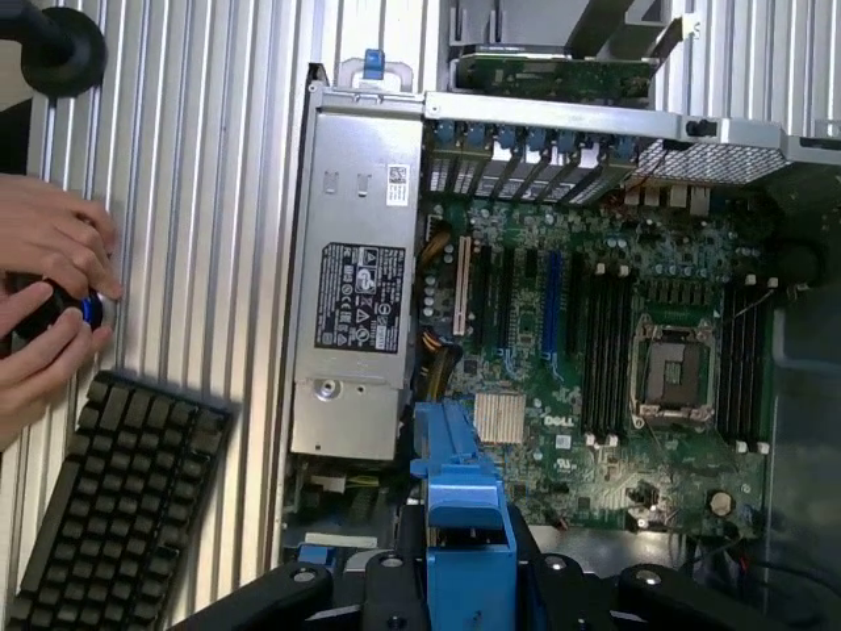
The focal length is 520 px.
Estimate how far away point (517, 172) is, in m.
0.39
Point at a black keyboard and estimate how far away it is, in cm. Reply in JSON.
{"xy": [112, 508], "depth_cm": 43.6}
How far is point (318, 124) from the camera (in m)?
0.31
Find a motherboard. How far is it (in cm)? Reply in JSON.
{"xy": [590, 355], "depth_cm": 46.2}
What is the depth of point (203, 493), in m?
0.45
